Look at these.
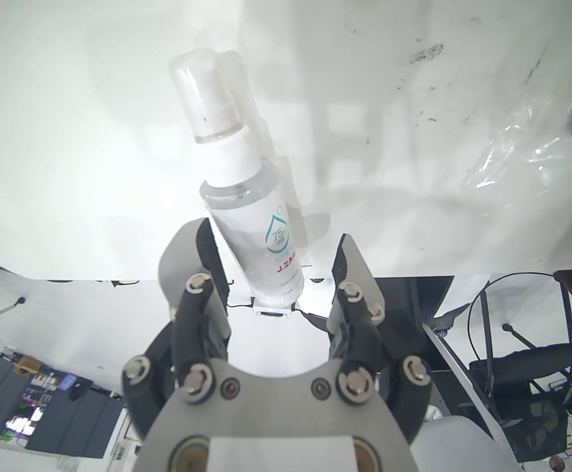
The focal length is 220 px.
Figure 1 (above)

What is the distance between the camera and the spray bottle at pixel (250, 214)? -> 3.8 inches
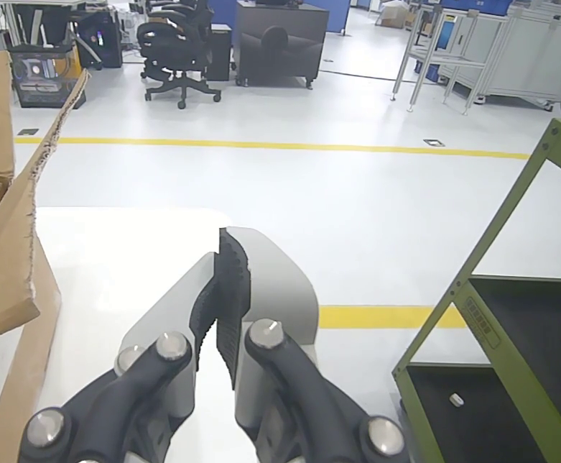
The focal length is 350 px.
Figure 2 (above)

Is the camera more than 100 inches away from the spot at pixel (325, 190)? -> no
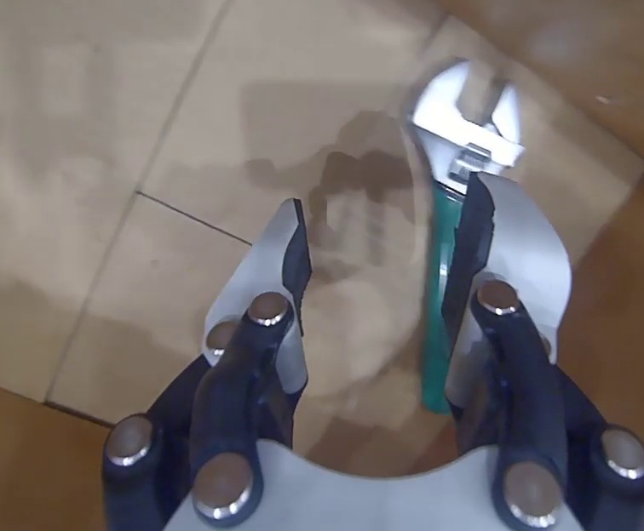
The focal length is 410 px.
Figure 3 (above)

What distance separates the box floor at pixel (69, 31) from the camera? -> 5.1 inches
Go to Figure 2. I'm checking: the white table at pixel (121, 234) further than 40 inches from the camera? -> no
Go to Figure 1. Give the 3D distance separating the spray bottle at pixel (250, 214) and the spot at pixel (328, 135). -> 2.2 inches
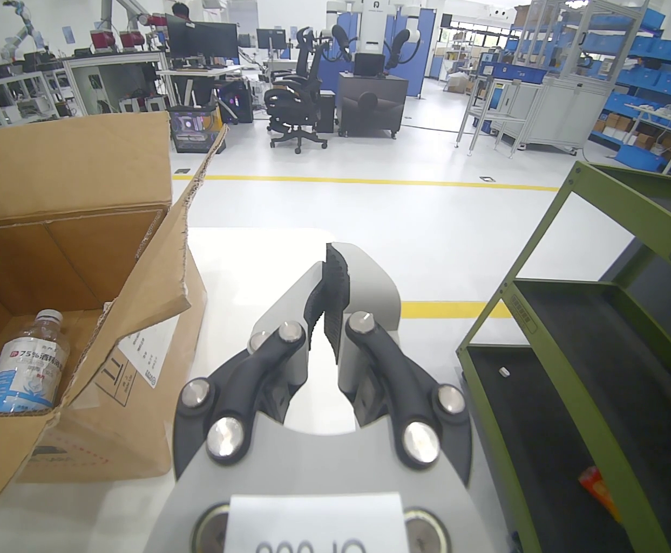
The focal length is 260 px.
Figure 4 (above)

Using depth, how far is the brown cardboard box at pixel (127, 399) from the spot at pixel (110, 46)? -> 157.6 inches
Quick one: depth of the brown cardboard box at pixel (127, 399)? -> 7.5 inches
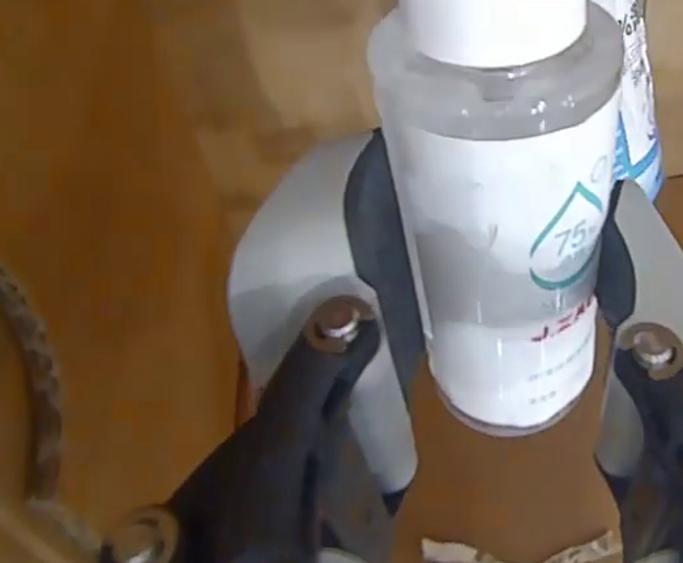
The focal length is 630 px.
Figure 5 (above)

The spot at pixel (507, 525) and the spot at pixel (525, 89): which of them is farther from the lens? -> the spot at pixel (507, 525)
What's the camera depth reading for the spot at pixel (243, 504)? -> 3.2 inches
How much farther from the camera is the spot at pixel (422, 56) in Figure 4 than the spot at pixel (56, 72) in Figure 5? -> 162.7 inches
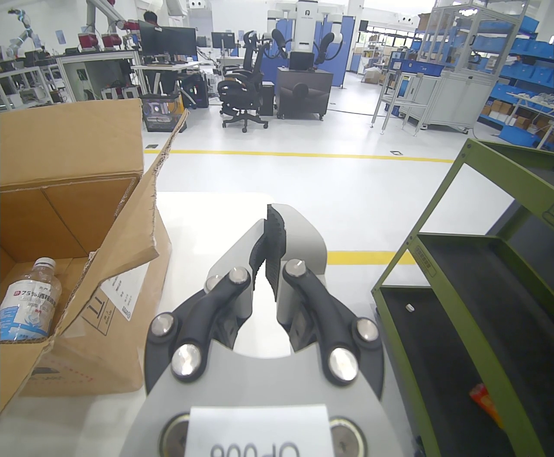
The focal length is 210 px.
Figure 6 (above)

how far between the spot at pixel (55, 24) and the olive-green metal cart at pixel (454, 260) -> 267.5 inches
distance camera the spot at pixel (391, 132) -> 118.3 inches
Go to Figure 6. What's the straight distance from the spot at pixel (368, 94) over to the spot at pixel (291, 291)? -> 232.2 inches
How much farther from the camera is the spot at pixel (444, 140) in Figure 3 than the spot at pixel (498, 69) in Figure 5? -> 1.9 inches
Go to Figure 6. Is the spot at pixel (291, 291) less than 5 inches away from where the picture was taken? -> yes
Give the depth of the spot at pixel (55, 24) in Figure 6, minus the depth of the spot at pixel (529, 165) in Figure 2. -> 112.5 inches
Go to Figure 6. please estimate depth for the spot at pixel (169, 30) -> 101.4 inches
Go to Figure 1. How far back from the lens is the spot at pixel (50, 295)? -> 60.0 inches
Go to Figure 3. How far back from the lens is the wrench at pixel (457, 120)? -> 5.2 inches
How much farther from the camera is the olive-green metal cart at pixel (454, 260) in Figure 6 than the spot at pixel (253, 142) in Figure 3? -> 18.2 inches
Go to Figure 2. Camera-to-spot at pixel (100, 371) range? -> 12.0 inches
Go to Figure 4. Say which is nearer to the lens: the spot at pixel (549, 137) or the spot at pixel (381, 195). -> the spot at pixel (381, 195)
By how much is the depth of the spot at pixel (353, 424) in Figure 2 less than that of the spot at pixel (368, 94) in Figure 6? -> 178.0 inches
